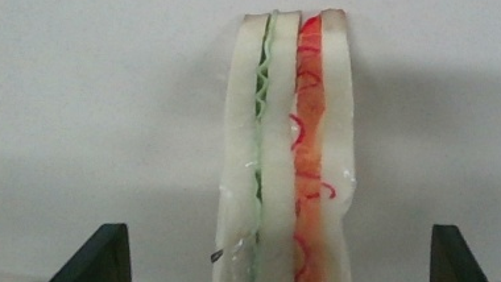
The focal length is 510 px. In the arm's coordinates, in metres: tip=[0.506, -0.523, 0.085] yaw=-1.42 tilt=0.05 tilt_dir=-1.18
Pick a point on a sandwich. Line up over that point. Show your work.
Sandwich: at (293, 182)
Where the gripper would land: (285, 219)
Offset right in the picture ≈ 0.002 m
Offset up in the picture ≈ 0.009 m
Picture right, in the arm's axes = (cos(yaw), sin(yaw)) = (cos(-1.42), sin(-1.42)) = (0.150, -0.989)
Picture up, in the arm's axes = (-sin(yaw), cos(yaw)) = (0.989, 0.150)
Move = offset right × picture right + offset up × picture up = 0.002 × (0.150, -0.989) + 0.009 × (0.989, 0.150) = (0.009, -0.001) m
Target = tip + move = (0.506, -0.523) + (0.009, -0.001) = (0.515, -0.524) m
Distance to move = √(0.009² + (-0.001)²) = 0.009 m
Lined up before moving (within 0.02 m)? 0.009 < 0.02, so yes
